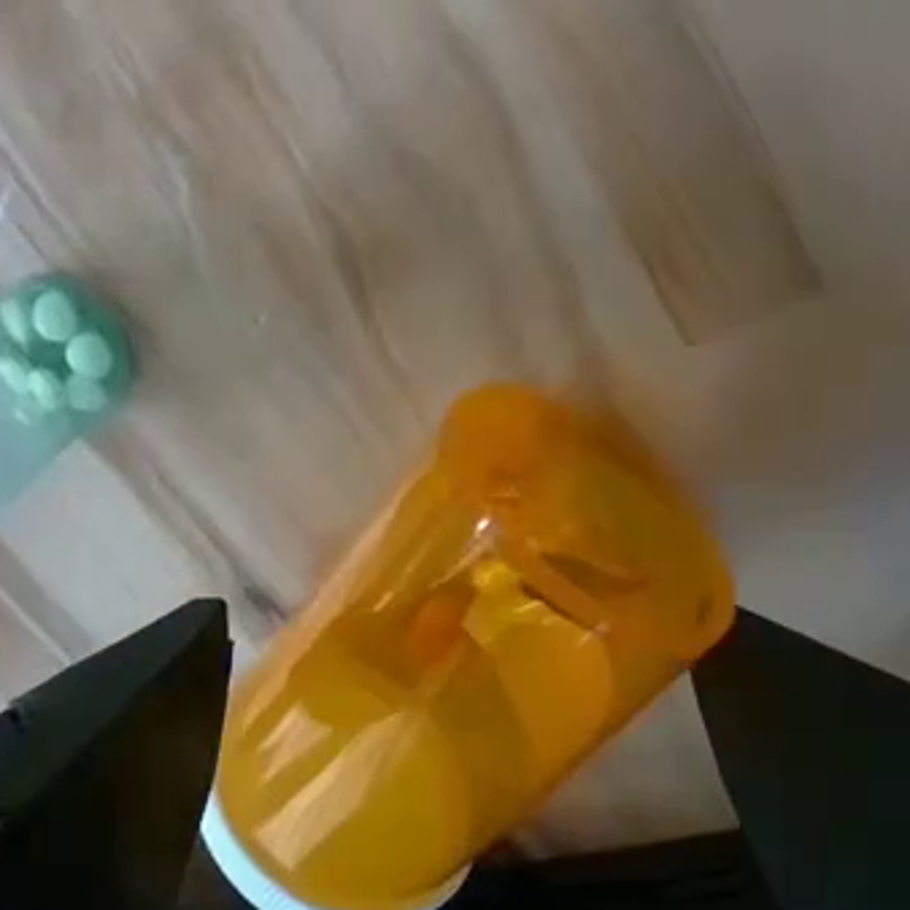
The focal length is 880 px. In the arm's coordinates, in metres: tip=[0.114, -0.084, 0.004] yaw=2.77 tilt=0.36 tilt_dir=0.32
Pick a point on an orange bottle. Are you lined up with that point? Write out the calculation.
Orange bottle: pixel (465, 676)
Spot straight below the gripper: (480, 645)
Error right in the image ≈ -0.001 m
Error up in the image ≈ 0.000 m
Image right, in the arm's axes = (cos(yaw), sin(yaw)) = (cos(2.77), sin(2.77)) = (-0.932, 0.363)
Image up, in the arm's axes = (-sin(yaw), cos(yaw)) = (-0.363, -0.932)
Move = error right × image right + error up × image up = -0.001 × (-0.932, 0.363) + 0.000 × (-0.363, -0.932) = (0.001, 0.000) m
Goal = tip + move = (0.114, -0.084) + (0.001, 0.000) = (0.115, -0.084) m
Length of the move = √(0.001² + 0.000²) = 0.001 m
Lined up (within 0.02 m)? 0.001 < 0.02, so yes
